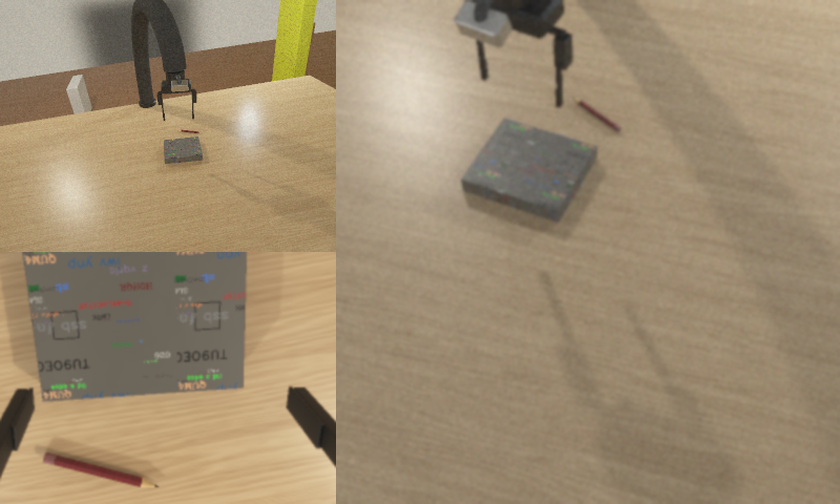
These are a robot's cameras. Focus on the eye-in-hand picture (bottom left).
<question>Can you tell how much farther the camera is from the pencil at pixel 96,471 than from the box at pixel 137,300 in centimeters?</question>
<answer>6.7</answer>
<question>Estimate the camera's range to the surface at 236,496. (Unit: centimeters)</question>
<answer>36.2</answer>
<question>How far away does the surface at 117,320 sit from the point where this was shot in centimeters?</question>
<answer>26.6</answer>
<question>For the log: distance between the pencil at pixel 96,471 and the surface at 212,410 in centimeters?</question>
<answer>9.8</answer>
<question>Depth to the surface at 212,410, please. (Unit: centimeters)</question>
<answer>32.7</answer>
